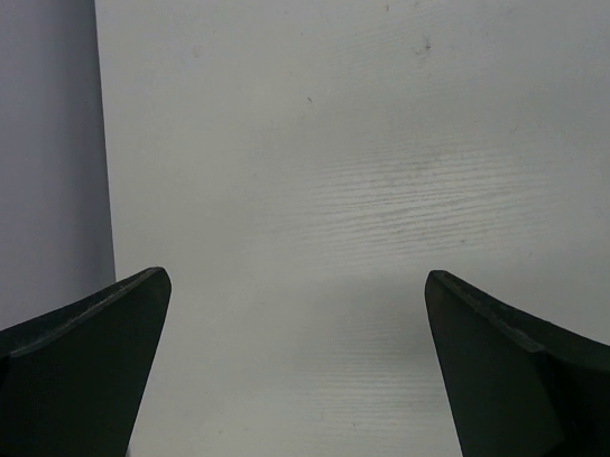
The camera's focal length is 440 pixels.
Depth estimate for the point at (501,253), please. Use inches.

11.7 inches

Guess how far the point at (501,351) is from the lens. Use inches.

3.6 inches

What's the length of the vector from the point at (356,447) to the point at (509,251)? Use inches.

7.1 inches

Find the depth of the point at (289,338). Use inches.

13.4 inches

How far off is the point at (356,447) from whoever took this picture? Use inches.

12.7 inches

Say the depth of the point at (509,251). Use inches.

11.6 inches

